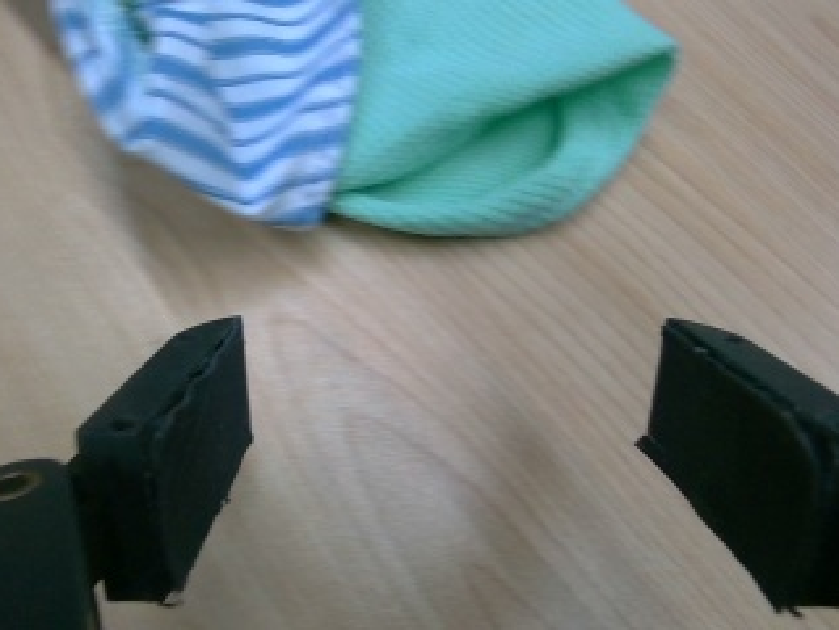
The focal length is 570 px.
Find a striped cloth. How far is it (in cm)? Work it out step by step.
Location: (218, 80)
Edge pixels: (98, 114), (350, 114)
Apparent span = 350 − 98 = 252 px
True span ≈ 5.4 cm
Distance = focal length × true span / apparent span = 570 × 5.4 / 252 = 12.2 cm
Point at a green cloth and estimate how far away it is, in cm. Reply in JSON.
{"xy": [509, 87], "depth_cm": 14.0}
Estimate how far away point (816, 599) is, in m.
0.067
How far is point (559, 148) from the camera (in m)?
0.150
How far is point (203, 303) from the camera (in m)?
0.128
